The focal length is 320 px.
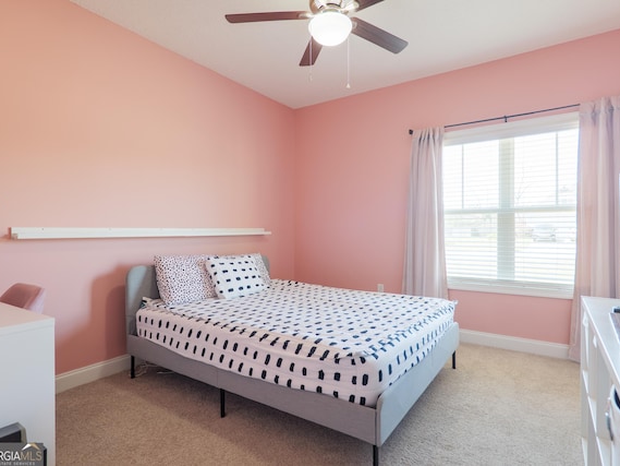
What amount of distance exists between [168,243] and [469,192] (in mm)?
3011

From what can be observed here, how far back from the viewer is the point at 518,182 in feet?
9.94

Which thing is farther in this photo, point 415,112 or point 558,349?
point 415,112

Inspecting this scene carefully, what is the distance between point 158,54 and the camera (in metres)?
2.95

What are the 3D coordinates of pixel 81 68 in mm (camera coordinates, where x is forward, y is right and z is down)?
(2473, -1694, -1223)

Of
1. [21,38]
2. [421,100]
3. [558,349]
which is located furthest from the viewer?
[421,100]

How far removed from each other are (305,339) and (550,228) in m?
2.58

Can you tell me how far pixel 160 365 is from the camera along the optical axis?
7.75ft

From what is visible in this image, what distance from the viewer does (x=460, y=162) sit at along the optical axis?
3.32 m

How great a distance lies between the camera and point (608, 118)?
256 cm

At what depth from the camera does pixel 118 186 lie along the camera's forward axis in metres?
2.69

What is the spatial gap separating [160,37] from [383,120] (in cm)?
235

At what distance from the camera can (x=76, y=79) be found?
245 centimetres

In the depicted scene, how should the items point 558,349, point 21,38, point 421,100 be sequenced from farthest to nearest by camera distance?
point 421,100, point 558,349, point 21,38

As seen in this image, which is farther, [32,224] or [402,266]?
[402,266]

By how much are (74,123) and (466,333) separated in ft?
12.8

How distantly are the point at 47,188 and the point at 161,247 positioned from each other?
3.07ft

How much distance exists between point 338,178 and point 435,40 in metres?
1.80

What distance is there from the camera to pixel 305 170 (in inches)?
173

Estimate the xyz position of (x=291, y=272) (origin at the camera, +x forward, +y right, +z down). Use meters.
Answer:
(4.46, -0.25, 0.54)

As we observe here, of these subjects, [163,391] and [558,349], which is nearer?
[163,391]

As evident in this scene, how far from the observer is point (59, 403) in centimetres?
220

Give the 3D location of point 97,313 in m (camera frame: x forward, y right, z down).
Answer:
(2.60, -1.66, 0.63)
